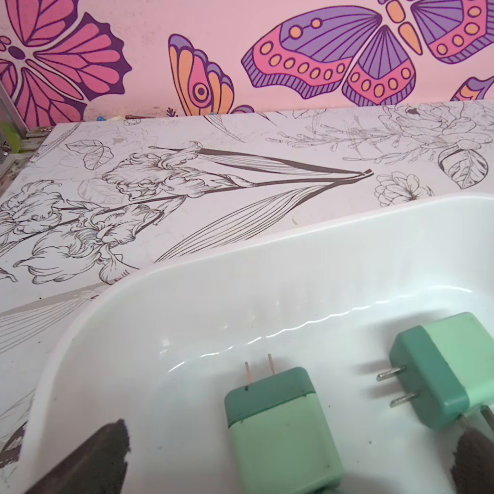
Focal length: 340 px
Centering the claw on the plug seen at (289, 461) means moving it 0 cm left and 4 cm down.
